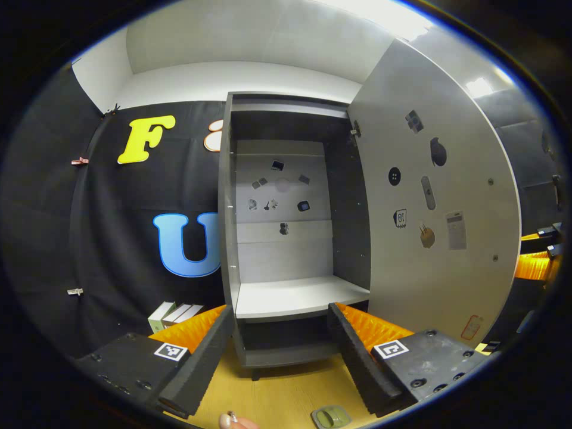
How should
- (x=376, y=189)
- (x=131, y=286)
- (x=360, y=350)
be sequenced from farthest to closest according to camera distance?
1. (x=131, y=286)
2. (x=376, y=189)
3. (x=360, y=350)

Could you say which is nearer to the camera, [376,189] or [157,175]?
[376,189]

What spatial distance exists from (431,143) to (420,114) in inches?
2.82

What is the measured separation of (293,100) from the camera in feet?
1.560

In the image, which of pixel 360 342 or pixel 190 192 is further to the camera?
pixel 190 192

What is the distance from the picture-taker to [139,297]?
609 mm

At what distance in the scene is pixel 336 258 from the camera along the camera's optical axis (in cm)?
69.1

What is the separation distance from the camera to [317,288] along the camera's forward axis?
0.536 metres

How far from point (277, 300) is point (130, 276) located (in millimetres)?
715

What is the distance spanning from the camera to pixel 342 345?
8.8cm

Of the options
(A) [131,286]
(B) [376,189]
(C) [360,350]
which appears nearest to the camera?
(C) [360,350]

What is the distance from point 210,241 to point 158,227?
246 mm

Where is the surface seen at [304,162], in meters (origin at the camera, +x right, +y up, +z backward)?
(0.079, 0.244, -0.766)

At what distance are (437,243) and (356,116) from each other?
435mm

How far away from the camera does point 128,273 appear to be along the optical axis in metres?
0.608

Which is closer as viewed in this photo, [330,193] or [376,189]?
[376,189]

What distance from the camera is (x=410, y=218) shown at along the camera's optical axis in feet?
1.016

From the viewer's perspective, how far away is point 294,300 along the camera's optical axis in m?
0.439

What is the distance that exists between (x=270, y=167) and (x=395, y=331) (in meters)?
0.734

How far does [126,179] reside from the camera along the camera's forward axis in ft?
2.124

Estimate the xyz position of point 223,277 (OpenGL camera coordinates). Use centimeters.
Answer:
(-13.0, -14.9, -36.2)

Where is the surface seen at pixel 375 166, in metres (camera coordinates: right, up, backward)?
(0.216, 0.133, -0.414)

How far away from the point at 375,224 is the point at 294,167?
0.448 meters
